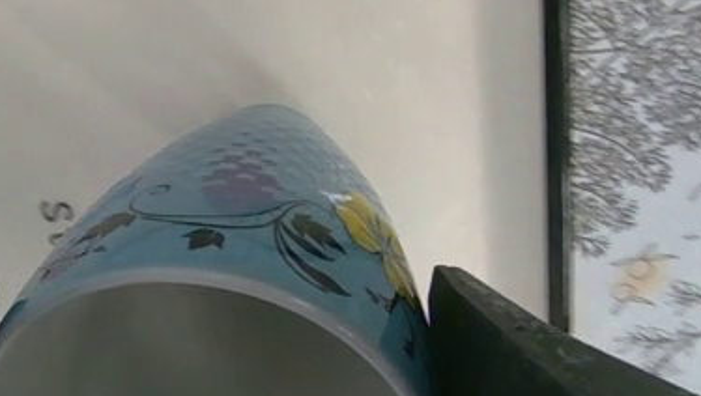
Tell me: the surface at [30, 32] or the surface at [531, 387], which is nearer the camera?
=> The surface at [531, 387] is nearer the lens.
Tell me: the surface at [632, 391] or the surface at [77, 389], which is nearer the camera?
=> The surface at [632, 391] is nearer the lens.
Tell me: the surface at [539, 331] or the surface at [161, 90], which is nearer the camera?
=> The surface at [539, 331] is nearer the lens.
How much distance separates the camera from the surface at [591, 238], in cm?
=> The camera is 25.7 cm from the surface at [591, 238].
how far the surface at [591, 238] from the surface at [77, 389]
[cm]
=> About 16.1 cm, straight-line.
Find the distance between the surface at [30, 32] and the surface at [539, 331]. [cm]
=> Best guess: 19.1 cm.
